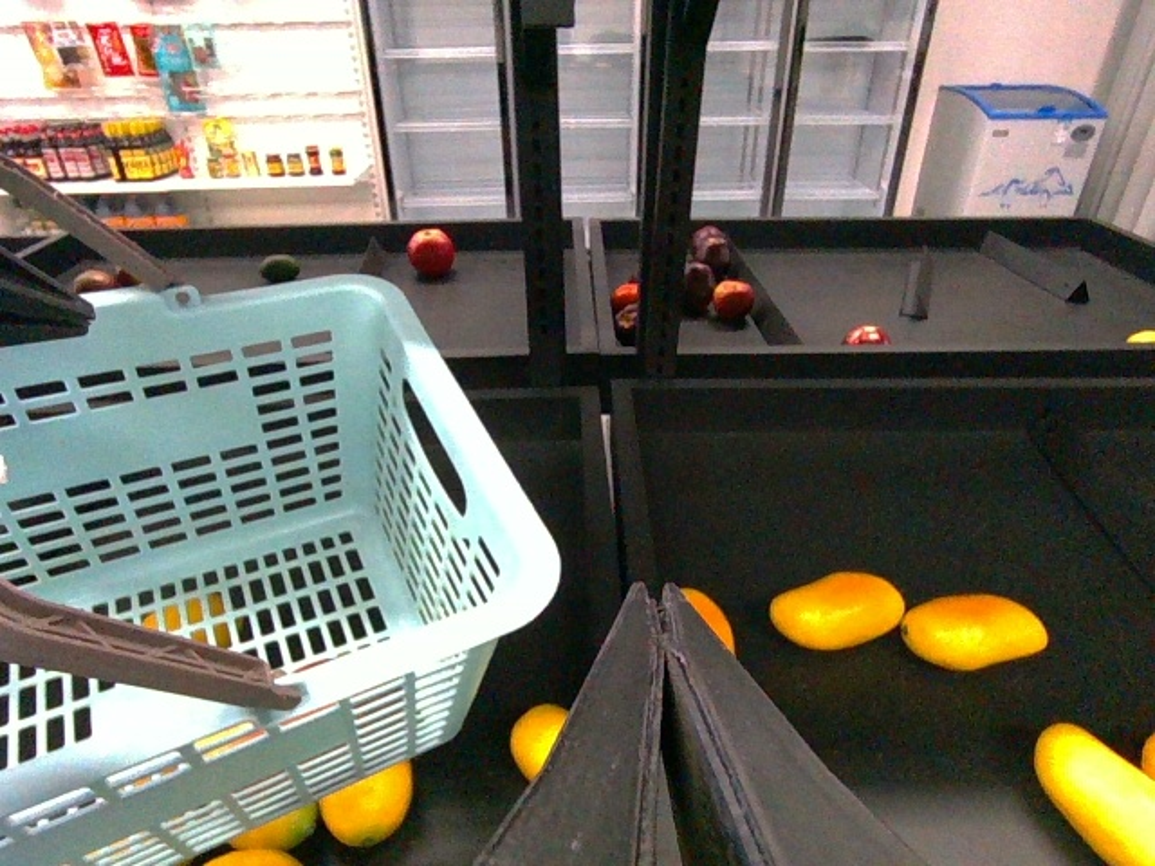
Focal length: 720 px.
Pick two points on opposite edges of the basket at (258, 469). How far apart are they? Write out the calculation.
Actual size ≈ 30.9 cm
Opposite edges: (279, 287), (279, 814)
Apparent size = 814 - 287 = 527 px
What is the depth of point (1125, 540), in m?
0.753
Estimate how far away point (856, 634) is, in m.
0.629
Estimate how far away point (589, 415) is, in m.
0.895
